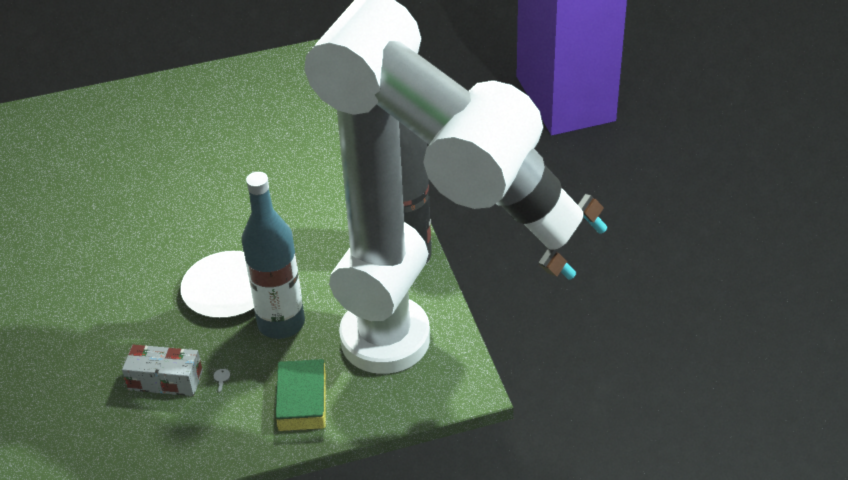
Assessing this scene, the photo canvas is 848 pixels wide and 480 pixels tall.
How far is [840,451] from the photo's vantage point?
2.612 meters

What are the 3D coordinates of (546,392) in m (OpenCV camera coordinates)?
(0.265, 0.330, 2.750)

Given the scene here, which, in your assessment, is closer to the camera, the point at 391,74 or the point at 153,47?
the point at 391,74

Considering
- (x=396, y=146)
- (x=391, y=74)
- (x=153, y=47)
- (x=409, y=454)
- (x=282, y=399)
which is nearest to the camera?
(x=391, y=74)

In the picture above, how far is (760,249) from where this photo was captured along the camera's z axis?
303.8 centimetres

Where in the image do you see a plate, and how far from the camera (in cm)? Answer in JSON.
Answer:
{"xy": [218, 285], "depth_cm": 207.4}

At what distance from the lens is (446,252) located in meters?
3.069

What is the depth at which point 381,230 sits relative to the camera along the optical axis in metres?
1.759

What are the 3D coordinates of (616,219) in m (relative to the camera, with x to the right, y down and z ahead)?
(0.475, -0.051, 3.131)

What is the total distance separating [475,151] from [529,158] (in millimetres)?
94

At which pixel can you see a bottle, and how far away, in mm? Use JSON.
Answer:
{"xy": [271, 265], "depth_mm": 1878}

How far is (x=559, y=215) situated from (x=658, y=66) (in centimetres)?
209.5

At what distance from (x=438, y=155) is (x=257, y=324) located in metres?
0.635

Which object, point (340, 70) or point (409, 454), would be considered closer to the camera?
point (340, 70)

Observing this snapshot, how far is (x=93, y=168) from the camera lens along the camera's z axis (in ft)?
7.556

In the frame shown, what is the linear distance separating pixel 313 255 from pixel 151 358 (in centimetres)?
34.6

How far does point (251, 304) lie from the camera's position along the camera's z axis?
2026mm

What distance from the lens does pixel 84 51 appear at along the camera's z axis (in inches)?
146.56

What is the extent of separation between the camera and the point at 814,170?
3.234 m
